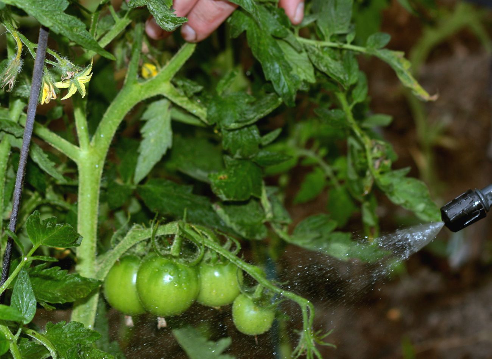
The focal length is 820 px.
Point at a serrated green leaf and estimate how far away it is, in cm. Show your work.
Pixel: (332, 240)
Edges: (295, 227), (381, 257)
Apparent size = √((381 - 295)² + (257 - 227)²) = 91 px
Real size ≈ 7.2 cm
Depth = focal length · real size / apparent size = 820 · 7.2 / 91 = 64.9 cm
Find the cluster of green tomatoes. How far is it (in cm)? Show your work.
Pixel: (183, 290)
Edges: (106, 277), (273, 311)
Apparent size = √((273 - 106)² + (311 - 277)²) = 170 px
Real size ≈ 11.3 cm
Depth = focal length · real size / apparent size = 820 · 11.3 / 170 = 54.5 cm
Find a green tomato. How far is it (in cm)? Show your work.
Pixel: (166, 285)
Edges: (138, 270), (194, 301)
Apparent size = √((194 - 138)² + (301 - 270)²) = 64 px
Real size ≈ 4.1 cm
Depth = focal length · real size / apparent size = 820 · 4.1 / 64 = 52.5 cm
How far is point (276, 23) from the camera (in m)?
0.56
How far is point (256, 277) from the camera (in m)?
0.54
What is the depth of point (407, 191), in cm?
63.2
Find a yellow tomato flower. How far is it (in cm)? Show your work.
Pixel: (75, 82)
Edges: (61, 98), (91, 69)
Apparent size = √((91 - 61)² + (98 - 69)²) = 42 px
Real size ≈ 2.5 cm
Depth = focal length · real size / apparent size = 820 · 2.5 / 42 = 48.8 cm
